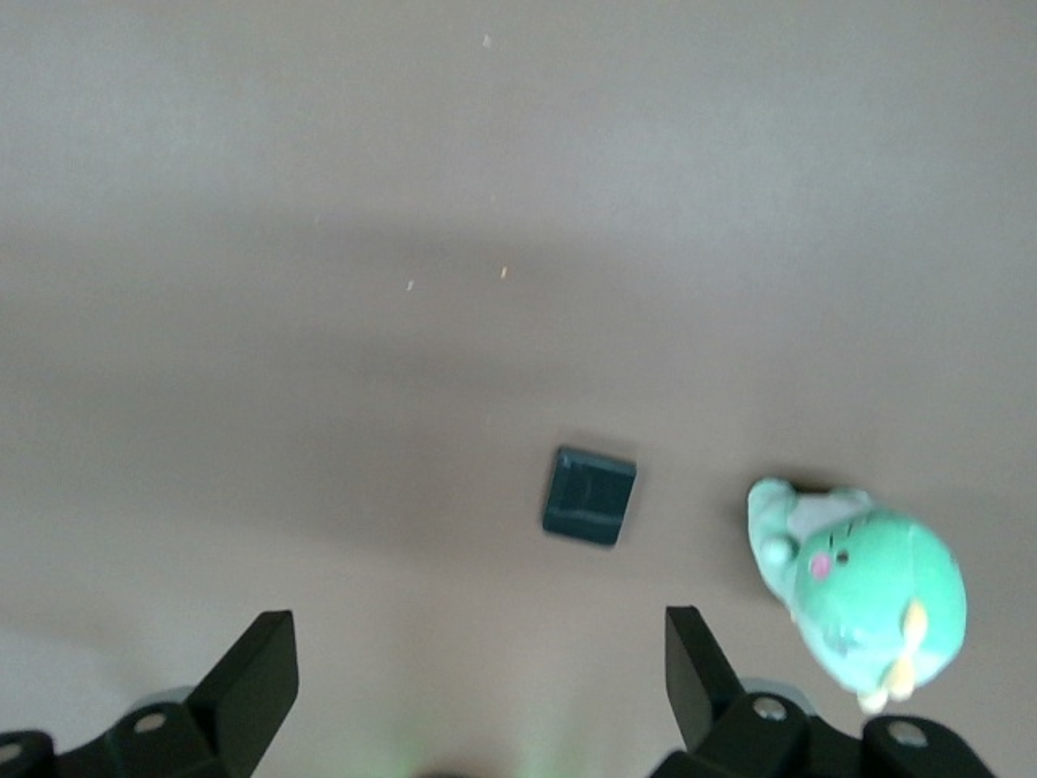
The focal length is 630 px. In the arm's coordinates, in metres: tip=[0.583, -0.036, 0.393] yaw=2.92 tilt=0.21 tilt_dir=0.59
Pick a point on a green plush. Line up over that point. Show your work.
Green plush: at (869, 584)
Where the gripper would land: (571, 340)
Offset right in the picture ≈ 0.200 m
Offset up in the picture ≈ -0.123 m
Picture right, in the arm's axes = (cos(yaw), sin(yaw)) = (cos(2.92), sin(2.92)) = (-0.976, 0.220)
Picture up, in the arm's axes = (-sin(yaw), cos(yaw)) = (-0.220, -0.976)
Move = offset right × picture right + offset up × picture up = 0.200 × (-0.976, 0.220) + (-0.123) × (-0.220, -0.976) = (-0.168, 0.164) m
New position = tip + move = (0.583, -0.036) + (-0.168, 0.164) = (0.415, 0.128) m
Length of the move = √((-0.168)² + 0.164²) = 0.235 m
Lined up already (within 0.02 m)? 0.235 ≥ 0.02, so no
